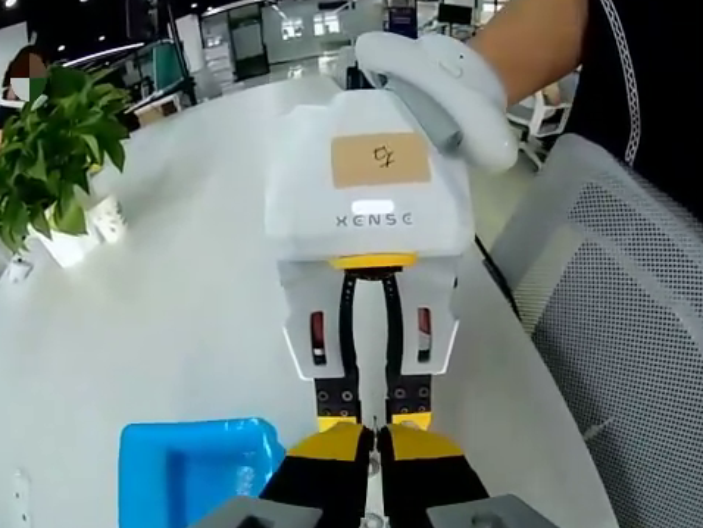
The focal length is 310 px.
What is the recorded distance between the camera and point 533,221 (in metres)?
0.261

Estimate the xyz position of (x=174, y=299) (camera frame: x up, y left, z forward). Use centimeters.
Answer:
(-3.7, 20.2, 31.1)

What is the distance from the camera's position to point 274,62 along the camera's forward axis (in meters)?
4.800

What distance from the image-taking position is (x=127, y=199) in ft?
1.803

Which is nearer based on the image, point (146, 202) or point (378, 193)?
point (378, 193)

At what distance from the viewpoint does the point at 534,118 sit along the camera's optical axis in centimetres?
154.7

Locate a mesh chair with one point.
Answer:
(661, 402)

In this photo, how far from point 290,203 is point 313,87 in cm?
121.8

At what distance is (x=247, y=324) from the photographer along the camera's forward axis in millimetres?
277

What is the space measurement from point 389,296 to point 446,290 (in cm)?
2.8

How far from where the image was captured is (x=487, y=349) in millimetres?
232

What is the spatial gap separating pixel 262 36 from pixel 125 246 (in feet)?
19.283

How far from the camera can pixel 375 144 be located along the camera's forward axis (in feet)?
0.251

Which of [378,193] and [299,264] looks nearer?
[378,193]

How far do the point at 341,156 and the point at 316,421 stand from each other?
192mm

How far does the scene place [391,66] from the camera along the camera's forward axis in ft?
0.253

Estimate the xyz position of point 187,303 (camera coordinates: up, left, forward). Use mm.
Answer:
(-40, 179, 303)

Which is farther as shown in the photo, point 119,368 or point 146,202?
point 146,202
